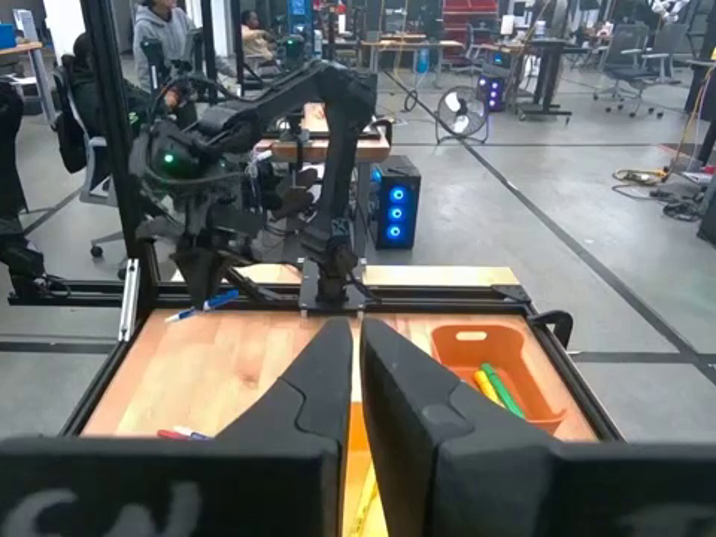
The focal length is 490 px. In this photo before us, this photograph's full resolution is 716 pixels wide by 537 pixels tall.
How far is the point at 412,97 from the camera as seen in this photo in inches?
203.98

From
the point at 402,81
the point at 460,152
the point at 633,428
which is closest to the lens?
the point at 633,428

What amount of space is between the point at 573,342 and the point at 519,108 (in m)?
3.943

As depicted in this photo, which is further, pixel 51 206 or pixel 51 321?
pixel 51 206

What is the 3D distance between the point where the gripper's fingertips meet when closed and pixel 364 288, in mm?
810

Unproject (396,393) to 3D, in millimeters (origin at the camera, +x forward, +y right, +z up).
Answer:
(79, 6, -20)

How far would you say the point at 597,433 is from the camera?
26.91 inches

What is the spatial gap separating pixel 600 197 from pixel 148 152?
12.408 ft

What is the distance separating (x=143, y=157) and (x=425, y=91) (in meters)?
5.192

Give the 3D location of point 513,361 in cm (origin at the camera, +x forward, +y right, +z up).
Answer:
(77.3, 23.7, -14.3)

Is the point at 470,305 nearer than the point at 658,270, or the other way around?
the point at 470,305

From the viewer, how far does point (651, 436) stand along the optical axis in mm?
1715

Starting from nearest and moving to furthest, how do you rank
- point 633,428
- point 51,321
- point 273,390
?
1. point 273,390
2. point 633,428
3. point 51,321

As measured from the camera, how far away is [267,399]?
0.066m

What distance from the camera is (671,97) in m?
5.884

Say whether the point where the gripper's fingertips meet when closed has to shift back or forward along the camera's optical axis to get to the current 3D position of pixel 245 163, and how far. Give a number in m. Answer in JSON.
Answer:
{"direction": "forward", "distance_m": 0.540}

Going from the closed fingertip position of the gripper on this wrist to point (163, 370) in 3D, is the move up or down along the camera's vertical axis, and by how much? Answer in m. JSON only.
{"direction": "down", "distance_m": 0.142}

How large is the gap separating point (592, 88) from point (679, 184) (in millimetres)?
2639

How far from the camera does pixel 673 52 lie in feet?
17.503

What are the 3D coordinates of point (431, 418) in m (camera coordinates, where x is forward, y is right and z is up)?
(0.066, 0.010, -0.020)

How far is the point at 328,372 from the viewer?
0.254 ft

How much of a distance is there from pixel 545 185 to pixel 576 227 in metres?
0.826

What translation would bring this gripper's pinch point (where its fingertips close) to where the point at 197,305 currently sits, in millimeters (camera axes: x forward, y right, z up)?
(526, -216, -31)

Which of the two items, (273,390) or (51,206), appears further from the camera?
(51,206)

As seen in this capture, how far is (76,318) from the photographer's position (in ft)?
7.246

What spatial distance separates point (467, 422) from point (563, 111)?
20.512 feet

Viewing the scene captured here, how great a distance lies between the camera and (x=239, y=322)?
33.81 inches
